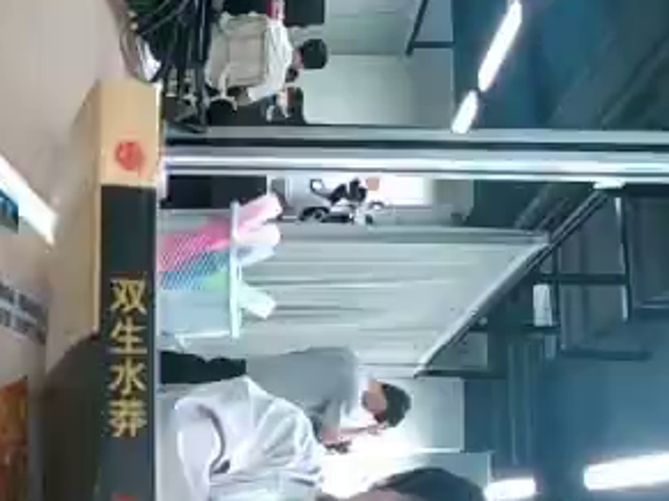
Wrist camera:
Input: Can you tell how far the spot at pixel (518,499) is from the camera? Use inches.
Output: 268.8 in, roughly.
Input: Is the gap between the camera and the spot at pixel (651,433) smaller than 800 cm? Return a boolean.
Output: True
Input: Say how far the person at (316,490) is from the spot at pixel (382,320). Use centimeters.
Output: Close to 492.7 cm.
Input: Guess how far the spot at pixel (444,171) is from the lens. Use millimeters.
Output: 931 mm from the camera.
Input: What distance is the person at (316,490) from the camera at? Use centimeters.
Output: Estimated at 135.8 cm.
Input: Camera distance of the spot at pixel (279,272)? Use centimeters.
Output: Somewhere near 589.4 cm.
